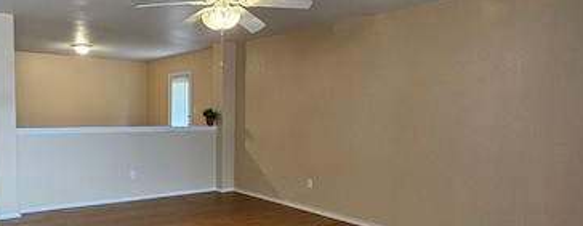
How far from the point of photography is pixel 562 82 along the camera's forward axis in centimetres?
361

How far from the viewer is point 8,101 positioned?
4276mm

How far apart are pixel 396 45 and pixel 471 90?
2.72ft

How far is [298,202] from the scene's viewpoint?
5.54m

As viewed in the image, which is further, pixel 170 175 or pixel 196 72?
pixel 196 72

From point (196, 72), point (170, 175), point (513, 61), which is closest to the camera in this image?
point (513, 61)

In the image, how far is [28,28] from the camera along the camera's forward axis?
16.3 ft

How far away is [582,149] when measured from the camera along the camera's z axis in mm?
3531

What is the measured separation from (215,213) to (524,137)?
2.98 metres

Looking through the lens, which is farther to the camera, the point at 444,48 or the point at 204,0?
the point at 444,48

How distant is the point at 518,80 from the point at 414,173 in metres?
1.15

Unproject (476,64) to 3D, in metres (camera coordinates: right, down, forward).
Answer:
(1.44, -0.37, 4.04)

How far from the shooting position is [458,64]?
163 inches

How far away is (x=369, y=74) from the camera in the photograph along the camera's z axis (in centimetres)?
480

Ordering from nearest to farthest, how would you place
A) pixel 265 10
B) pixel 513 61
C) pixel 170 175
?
pixel 513 61 < pixel 265 10 < pixel 170 175

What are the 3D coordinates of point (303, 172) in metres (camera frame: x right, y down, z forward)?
(0.11, 0.70, 5.48)

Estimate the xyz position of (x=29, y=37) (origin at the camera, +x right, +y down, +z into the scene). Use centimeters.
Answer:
(-347, -102, 565)

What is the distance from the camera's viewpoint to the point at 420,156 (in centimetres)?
439

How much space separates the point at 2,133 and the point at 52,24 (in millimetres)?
1373

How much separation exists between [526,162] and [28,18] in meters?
4.73

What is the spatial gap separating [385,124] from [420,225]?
987 mm

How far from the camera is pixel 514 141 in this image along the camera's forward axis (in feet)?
12.5

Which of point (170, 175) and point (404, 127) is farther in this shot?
point (170, 175)
